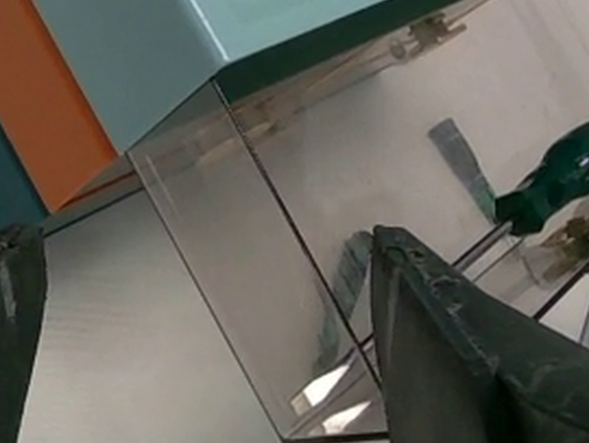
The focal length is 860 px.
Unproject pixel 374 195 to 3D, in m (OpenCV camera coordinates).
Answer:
(0.054, -0.019, 0.597)

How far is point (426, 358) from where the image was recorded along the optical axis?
0.107m

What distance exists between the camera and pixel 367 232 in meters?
0.576

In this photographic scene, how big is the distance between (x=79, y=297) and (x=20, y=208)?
87 mm

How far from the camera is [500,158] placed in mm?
687

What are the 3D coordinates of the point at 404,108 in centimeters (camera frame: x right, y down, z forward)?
(8.2, -8.5, 64.2)

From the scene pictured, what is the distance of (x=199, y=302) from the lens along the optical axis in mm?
494

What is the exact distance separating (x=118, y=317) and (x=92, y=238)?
4.5 cm

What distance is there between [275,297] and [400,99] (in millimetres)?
389

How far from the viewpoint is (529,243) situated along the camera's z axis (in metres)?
0.412

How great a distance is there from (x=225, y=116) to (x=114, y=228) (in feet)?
0.760

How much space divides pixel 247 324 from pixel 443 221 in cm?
35.3

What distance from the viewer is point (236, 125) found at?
0.851 feet

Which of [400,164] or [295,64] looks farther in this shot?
[400,164]

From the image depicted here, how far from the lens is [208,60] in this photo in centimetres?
25.2

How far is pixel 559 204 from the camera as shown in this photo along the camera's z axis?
1.372ft

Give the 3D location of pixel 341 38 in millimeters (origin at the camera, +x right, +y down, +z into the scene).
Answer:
(21, -83, 384)

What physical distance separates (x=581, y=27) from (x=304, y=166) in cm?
19.8

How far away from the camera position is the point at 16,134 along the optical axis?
1.164ft
